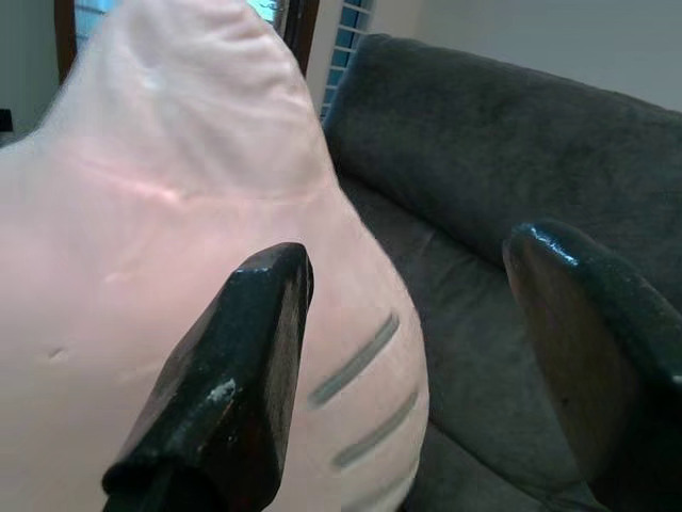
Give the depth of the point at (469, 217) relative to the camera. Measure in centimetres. 47.9 cm
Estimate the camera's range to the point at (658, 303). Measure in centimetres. 6.3 cm
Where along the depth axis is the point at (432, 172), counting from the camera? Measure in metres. 0.498 m
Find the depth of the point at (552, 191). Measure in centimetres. 42.6 cm
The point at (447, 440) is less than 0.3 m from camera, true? No
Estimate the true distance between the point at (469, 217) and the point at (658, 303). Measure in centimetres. 43.0 cm
